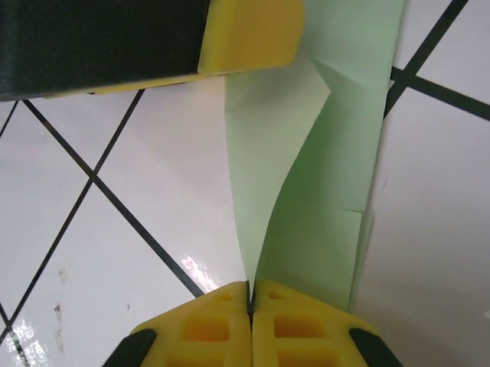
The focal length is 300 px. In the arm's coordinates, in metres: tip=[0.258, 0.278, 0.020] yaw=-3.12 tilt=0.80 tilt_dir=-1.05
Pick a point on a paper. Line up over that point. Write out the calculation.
Paper: at (305, 228)
Where the gripper would land: (265, 293)
Error right in the picture ~ 0.015 m
Error up in the picture ~ 0.021 m
Picture right, in the arm's axes = (cos(yaw), sin(yaw)) = (cos(-3.12), sin(-3.12)) = (-1.000, -0.022)
Picture up, in the arm's axes = (-sin(yaw), cos(yaw)) = (0.022, -1.000)
Move = error right * picture right + error up * picture up = 0.015 * (-1.000, -0.022) + 0.021 * (0.022, -1.000) = (-0.015, -0.021) m
Target = tip + move = (0.258, 0.278) + (-0.015, -0.021) = (0.243, 0.257) m
Distance to move = sqrt((-0.015)**2 + (-0.021)**2) = 0.026 m
Lined up already (within 0.02 m)? 0.026 >= 0.02, so no
